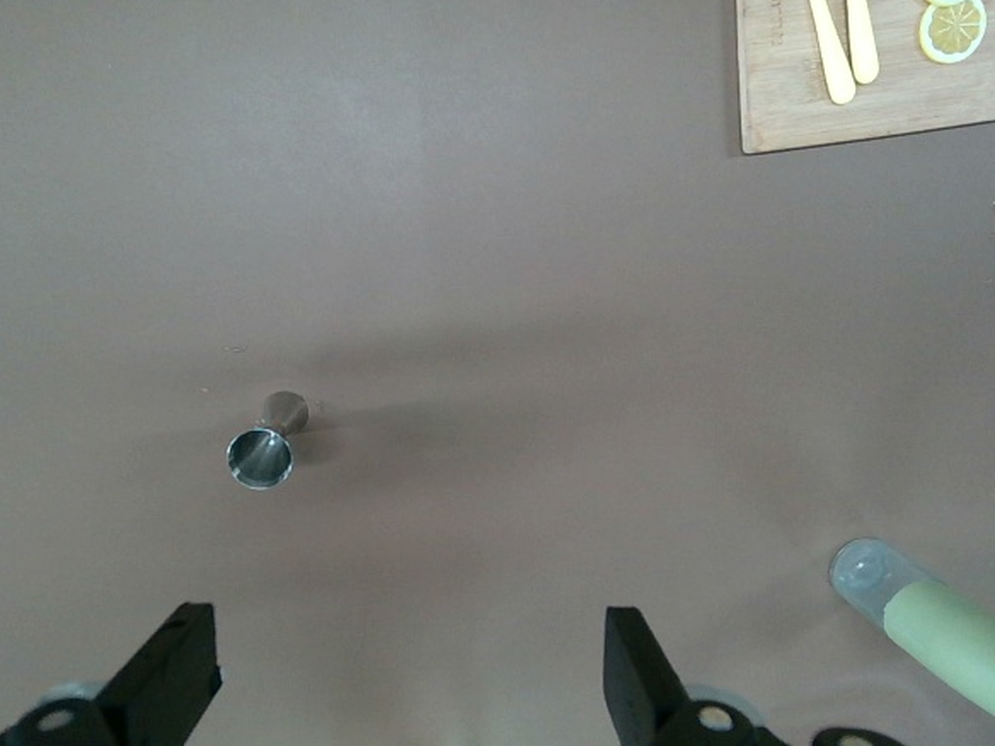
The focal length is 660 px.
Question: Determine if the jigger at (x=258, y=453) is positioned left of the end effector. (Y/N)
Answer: Y.

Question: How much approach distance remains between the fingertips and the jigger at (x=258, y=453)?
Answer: ~34 cm.

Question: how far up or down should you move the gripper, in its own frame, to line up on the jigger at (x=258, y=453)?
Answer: Down 3 cm.

